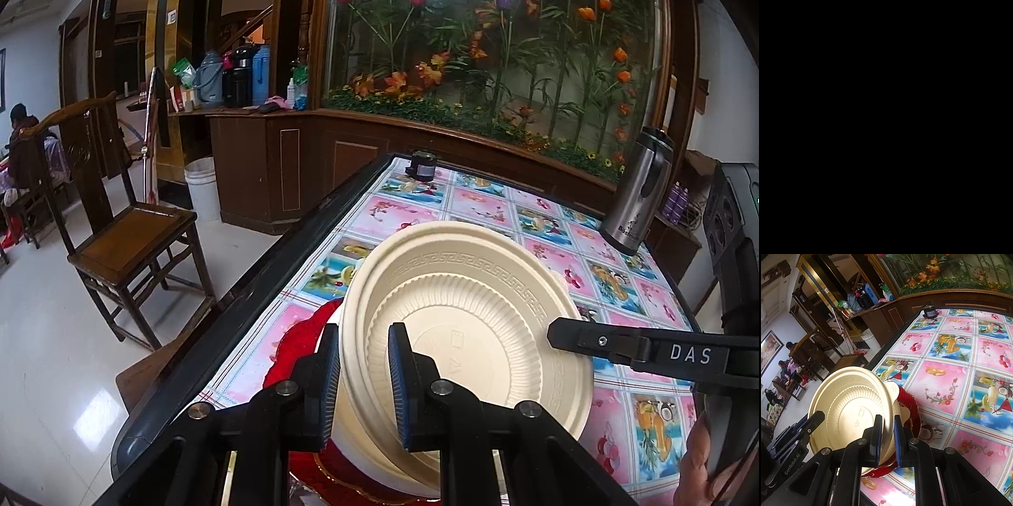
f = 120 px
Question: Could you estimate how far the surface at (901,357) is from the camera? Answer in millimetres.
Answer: 382

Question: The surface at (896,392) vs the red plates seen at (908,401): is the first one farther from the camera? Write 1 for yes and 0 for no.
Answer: 0

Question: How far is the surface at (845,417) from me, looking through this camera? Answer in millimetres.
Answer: 187

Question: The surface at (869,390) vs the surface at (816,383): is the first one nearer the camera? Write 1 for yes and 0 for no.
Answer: 1

